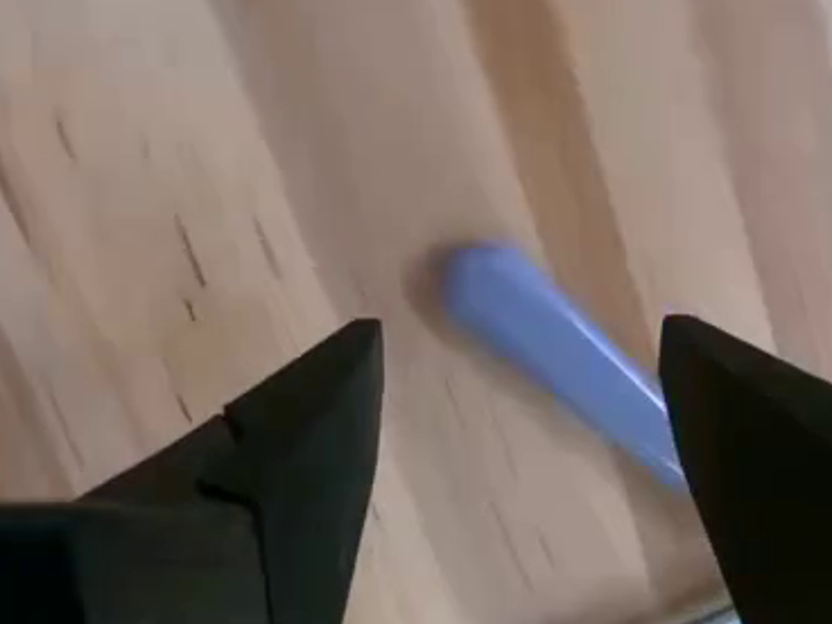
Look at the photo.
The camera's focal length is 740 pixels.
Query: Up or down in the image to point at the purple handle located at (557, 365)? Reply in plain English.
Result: Down, as the camera sees it.
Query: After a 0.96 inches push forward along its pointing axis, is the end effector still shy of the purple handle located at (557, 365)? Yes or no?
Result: Yes.
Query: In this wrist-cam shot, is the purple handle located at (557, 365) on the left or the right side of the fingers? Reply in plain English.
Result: Right, no doubt.
